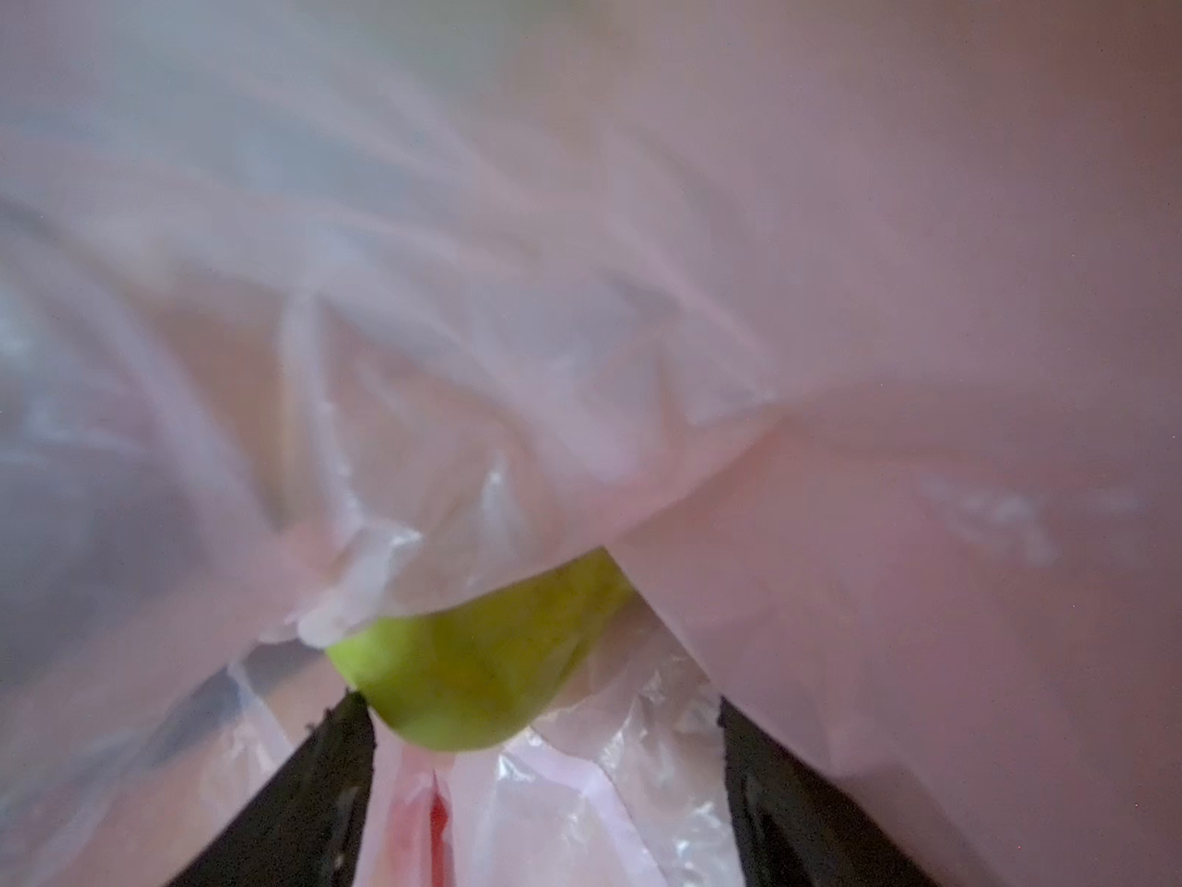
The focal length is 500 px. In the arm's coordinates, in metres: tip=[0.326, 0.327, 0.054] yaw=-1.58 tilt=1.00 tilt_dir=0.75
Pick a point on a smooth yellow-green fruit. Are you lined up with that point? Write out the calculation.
Smooth yellow-green fruit: pixel (478, 675)
Going straight down, the gripper lands at: (547, 711)
Offset right in the picture ≈ -0.006 m
Offset up in the picture ≈ 0.007 m
Picture right, in the arm's axes = (cos(yaw), sin(yaw)) = (cos(-1.58), sin(-1.58)) = (-0.009, -1.000)
Picture up, in the arm's axes = (-sin(yaw), cos(yaw)) = (1.000, -0.009)
Move = offset right × picture right + offset up × picture up = -0.006 × (-0.009, -1.000) + 0.007 × (1.000, -0.009) = (0.007, 0.006) m
Target = tip + move = (0.326, 0.327) + (0.007, 0.006) = (0.333, 0.333) m
Distance to move = √(0.007² + 0.006²) = 0.009 m
Lined up (within 0.02 m)? 0.009 < 0.02, so yes
